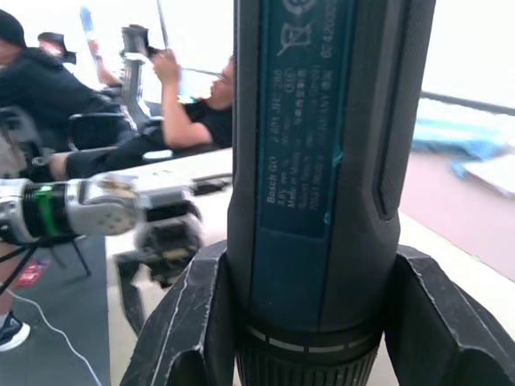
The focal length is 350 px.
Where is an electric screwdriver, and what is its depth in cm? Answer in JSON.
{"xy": [330, 68], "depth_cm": 5.6}
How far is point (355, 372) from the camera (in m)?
0.078
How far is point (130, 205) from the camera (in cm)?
32.7
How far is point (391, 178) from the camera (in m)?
0.063
